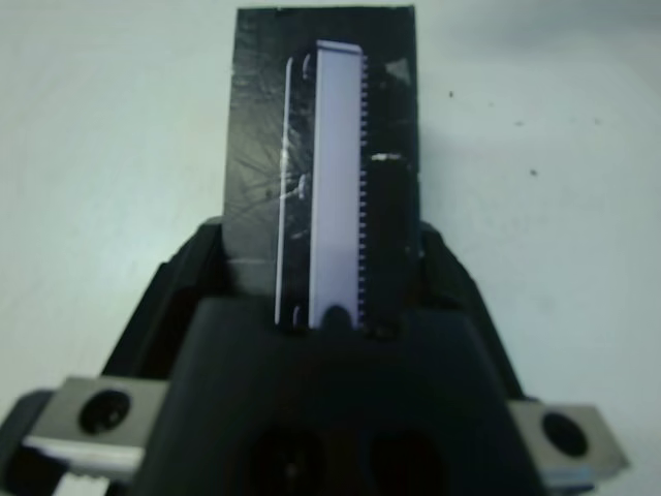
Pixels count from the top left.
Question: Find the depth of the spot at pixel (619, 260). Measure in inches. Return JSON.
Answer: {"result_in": 5.4}

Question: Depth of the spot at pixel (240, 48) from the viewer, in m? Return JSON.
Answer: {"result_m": 0.094}

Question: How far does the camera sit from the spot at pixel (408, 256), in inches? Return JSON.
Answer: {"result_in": 3.3}

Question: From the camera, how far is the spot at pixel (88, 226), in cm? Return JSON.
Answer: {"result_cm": 13.9}

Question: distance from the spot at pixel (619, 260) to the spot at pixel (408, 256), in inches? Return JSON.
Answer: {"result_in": 5.0}

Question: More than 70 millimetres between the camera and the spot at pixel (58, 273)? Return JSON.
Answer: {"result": true}

